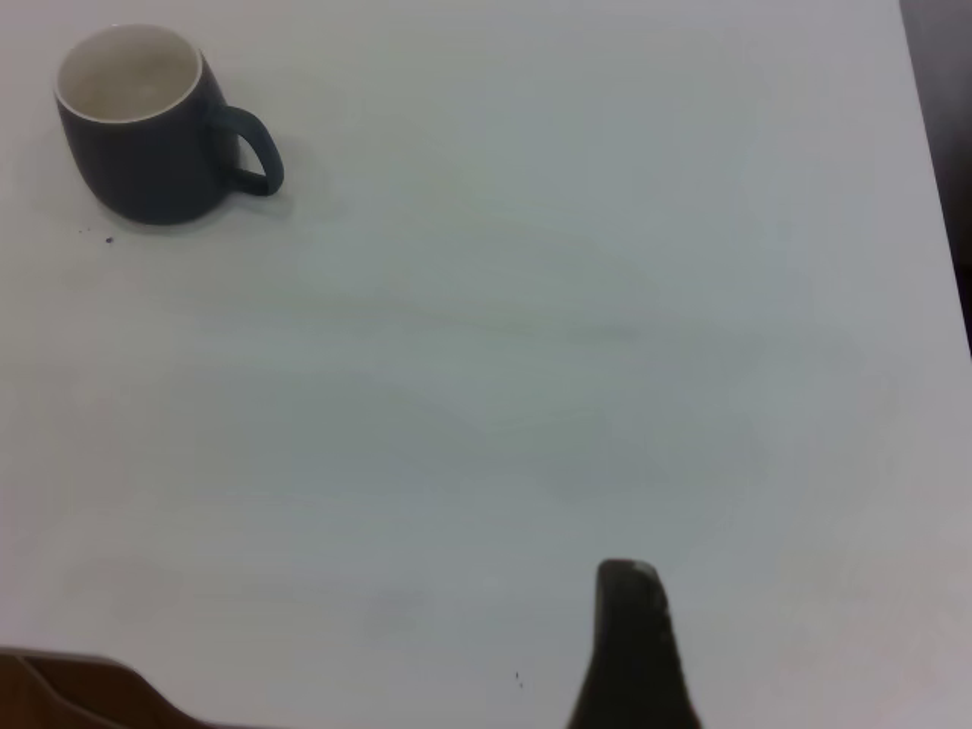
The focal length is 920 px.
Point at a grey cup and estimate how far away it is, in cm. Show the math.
Pixel: (149, 126)
Edges: (72, 150), (223, 100)
Size in pixels = sqrt((223 - 72)**2 + (150 - 100)**2) = 159 px
Actual size ~ 8.9 cm
Depth = focal length * actual size / size in pixels = 920 * 8.9 / 159 = 51.5 cm
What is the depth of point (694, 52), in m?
0.661
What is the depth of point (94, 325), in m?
0.541
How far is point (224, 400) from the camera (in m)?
0.520
